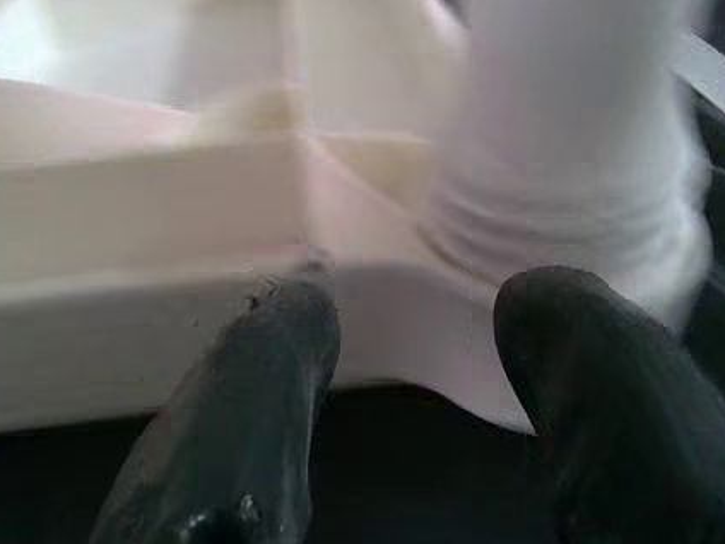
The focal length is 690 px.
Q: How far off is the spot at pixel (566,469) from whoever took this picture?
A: 2.9 in
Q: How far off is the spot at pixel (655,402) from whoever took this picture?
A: 2.6 in
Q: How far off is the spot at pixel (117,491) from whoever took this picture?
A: 2.4 in
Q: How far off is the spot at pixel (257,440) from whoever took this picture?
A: 2.5 in
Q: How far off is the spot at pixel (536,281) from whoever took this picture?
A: 3.6 in
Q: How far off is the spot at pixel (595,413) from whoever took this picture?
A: 2.8 in
